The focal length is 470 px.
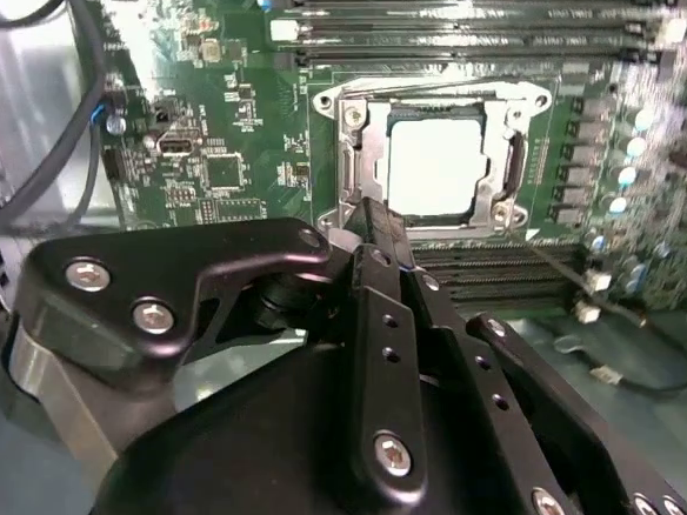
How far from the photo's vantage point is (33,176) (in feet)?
0.489

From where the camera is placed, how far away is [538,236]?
23.8 cm

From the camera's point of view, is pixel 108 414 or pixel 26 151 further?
pixel 26 151

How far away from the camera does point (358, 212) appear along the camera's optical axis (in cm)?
15.9

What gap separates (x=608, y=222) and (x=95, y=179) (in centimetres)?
25.6

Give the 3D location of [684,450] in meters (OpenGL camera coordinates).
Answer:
(0.142, -0.081, -0.193)

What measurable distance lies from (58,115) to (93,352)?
0.603ft

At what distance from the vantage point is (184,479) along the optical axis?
5.5cm

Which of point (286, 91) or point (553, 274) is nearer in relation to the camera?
point (286, 91)

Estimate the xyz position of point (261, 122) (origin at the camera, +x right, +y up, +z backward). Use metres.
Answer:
(-0.035, 0.058, -0.200)

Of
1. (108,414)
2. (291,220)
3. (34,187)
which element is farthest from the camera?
(34,187)

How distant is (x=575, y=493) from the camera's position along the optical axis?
8.7cm

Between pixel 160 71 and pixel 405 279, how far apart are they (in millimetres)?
136

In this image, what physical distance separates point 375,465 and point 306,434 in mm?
13

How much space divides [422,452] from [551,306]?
0.716ft

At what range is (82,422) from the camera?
6.5cm

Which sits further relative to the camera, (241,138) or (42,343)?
(241,138)

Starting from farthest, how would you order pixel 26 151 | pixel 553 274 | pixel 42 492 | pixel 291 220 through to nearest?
pixel 553 274 > pixel 26 151 > pixel 42 492 > pixel 291 220

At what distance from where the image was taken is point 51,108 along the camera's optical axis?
203 millimetres

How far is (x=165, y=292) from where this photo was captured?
7.6 centimetres

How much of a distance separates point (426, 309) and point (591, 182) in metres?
0.158

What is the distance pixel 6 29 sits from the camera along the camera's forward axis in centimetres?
18.6

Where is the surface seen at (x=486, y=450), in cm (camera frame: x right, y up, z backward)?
(2.3, -3.1, -7.4)
